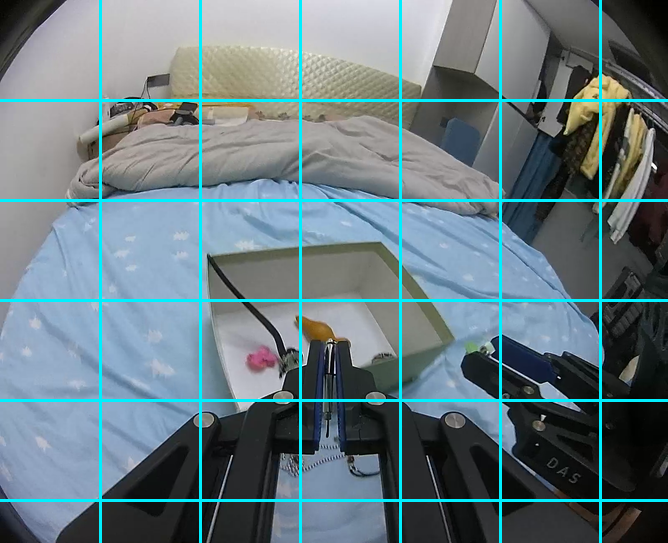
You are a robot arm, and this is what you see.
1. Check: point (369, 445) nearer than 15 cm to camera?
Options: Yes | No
Yes
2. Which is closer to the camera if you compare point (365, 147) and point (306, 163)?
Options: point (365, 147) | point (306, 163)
point (306, 163)
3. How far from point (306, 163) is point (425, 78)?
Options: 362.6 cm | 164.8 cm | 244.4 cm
164.8 cm
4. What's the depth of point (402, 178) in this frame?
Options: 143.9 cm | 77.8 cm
77.8 cm
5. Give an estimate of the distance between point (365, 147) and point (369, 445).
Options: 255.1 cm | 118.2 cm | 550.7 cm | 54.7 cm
118.2 cm
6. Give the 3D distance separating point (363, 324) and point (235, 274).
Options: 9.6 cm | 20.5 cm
20.5 cm
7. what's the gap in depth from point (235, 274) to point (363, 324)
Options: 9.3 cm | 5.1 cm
9.3 cm
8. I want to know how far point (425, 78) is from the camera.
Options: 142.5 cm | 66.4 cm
142.5 cm
